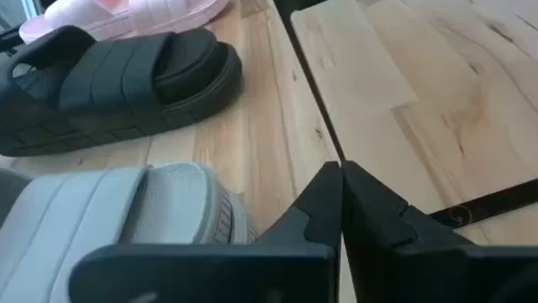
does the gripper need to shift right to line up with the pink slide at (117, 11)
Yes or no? No
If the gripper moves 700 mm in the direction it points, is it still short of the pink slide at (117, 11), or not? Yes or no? No
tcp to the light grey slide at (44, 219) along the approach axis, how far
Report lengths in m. ~0.054 m
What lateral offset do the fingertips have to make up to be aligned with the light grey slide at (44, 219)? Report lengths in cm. 15.1 cm to the left
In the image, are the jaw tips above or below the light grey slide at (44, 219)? Above
